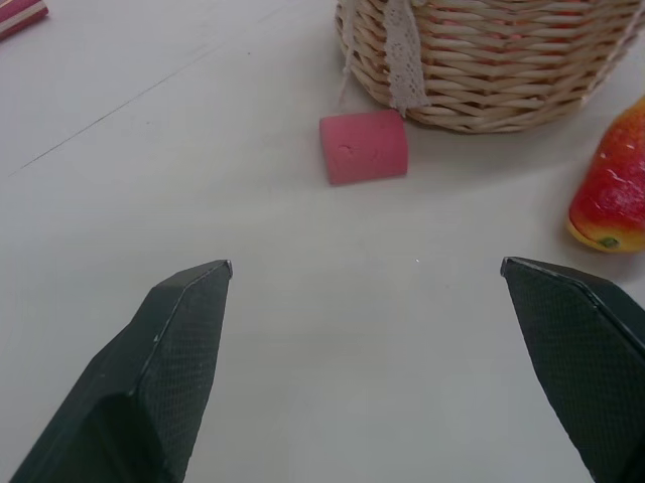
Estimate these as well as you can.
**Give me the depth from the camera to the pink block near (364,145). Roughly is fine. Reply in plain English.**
The camera sees the pink block near (364,145) at a depth of 23 cm.

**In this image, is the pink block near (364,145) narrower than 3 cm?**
no

